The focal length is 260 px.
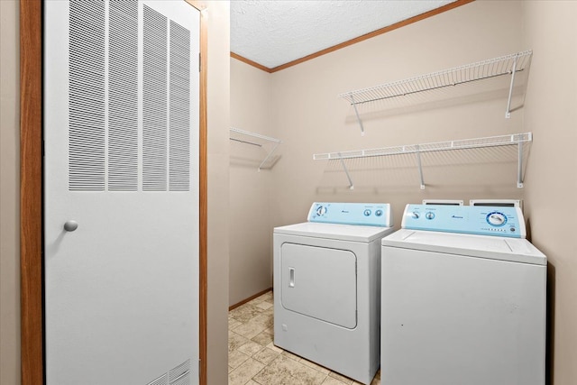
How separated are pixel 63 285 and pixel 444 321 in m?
1.62

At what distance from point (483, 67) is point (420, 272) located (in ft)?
5.32

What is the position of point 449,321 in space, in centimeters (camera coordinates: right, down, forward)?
(81, 65, 130)

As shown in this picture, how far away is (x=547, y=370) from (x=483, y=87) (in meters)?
1.77

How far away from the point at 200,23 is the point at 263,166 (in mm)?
1868

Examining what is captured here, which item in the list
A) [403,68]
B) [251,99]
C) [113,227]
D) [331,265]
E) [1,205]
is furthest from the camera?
[251,99]

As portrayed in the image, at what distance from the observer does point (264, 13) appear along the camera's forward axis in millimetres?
2117

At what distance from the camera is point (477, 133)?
194 centimetres

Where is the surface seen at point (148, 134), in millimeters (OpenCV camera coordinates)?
(-571, -235, 1056)

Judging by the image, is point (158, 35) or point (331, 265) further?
point (331, 265)

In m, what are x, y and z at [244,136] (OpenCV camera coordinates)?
(-0.47, -0.60, 2.79)

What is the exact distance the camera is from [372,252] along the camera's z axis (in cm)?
168

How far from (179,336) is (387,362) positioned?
116cm

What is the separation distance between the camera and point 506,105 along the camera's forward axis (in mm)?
1838

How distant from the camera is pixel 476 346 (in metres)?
1.23

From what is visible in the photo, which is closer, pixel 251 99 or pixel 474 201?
pixel 474 201

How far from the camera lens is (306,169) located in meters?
2.85

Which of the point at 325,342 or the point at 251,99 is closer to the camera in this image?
the point at 325,342

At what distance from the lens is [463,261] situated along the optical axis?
4.18 feet

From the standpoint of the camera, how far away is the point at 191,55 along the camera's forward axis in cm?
121

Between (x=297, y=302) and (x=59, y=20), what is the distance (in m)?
1.92

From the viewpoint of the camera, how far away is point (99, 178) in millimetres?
907

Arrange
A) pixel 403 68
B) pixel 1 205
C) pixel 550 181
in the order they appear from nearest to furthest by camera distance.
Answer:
pixel 1 205, pixel 550 181, pixel 403 68
